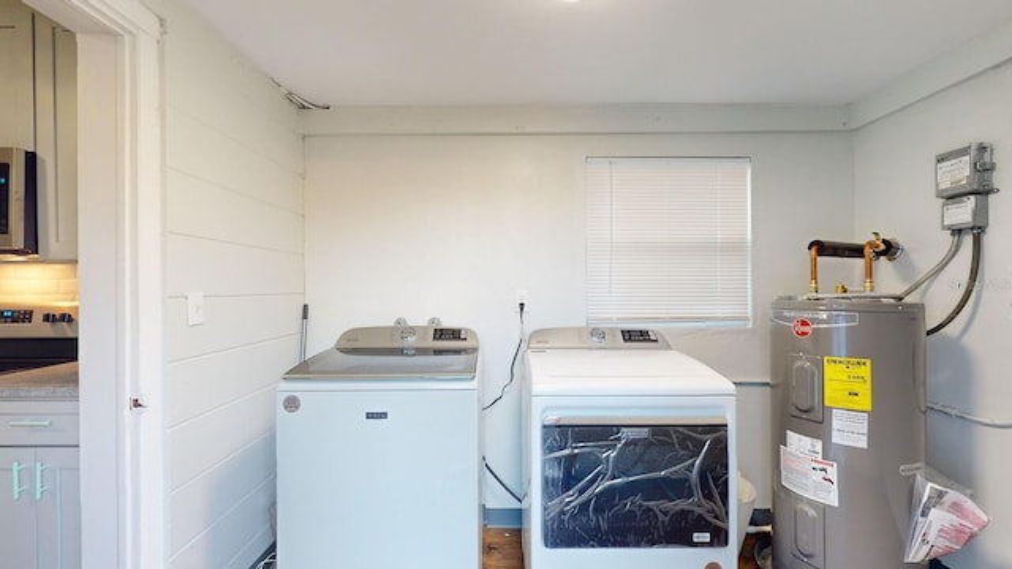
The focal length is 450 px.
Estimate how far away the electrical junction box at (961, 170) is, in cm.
170.7
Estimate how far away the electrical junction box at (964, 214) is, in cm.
171.4
